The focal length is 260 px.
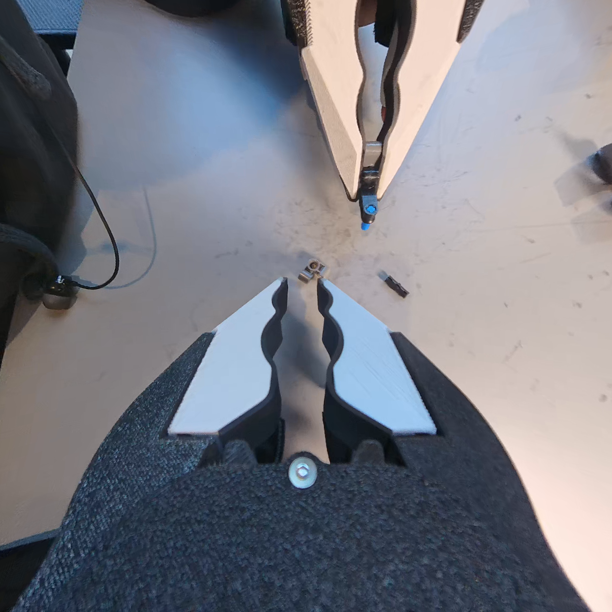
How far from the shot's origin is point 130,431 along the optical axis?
0.062 metres

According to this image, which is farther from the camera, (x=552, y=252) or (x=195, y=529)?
(x=552, y=252)

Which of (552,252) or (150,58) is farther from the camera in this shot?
(150,58)

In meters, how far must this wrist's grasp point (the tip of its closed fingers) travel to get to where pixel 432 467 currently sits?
0.112

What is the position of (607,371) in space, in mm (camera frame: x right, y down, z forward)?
(177, 38, 151)

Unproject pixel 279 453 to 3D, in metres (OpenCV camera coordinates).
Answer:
(-0.015, 0.085, 0.147)

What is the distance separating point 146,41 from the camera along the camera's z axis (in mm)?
187

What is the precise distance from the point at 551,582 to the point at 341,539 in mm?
34

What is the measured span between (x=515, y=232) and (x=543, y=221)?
0.020m

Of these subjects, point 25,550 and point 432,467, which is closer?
point 432,467

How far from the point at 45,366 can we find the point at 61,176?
0.120 metres

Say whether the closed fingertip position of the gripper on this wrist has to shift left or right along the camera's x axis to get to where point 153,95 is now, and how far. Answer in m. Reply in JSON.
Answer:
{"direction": "left", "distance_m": 0.108}

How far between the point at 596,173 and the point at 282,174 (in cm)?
20.5

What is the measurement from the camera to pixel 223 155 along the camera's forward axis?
0.174 meters

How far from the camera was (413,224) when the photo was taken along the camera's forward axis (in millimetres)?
165

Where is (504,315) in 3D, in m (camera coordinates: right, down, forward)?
(0.121, 0.006, 0.156)

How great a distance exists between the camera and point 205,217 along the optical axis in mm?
169

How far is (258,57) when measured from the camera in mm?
184

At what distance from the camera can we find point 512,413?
149 mm

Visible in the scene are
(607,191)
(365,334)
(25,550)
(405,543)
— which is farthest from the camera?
(607,191)

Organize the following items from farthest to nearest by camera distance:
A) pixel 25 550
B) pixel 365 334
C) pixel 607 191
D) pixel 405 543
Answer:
pixel 607 191, pixel 25 550, pixel 365 334, pixel 405 543

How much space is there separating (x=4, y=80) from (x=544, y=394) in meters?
0.333

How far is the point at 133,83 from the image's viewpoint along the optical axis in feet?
0.599

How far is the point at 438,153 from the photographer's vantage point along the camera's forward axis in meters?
0.171

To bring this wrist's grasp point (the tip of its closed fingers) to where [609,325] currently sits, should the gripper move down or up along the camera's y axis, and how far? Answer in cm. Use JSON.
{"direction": "down", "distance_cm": 2.6}

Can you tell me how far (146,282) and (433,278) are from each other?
181 millimetres

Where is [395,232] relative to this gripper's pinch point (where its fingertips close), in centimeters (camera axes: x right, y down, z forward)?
(5.8, -3.3, 1.2)
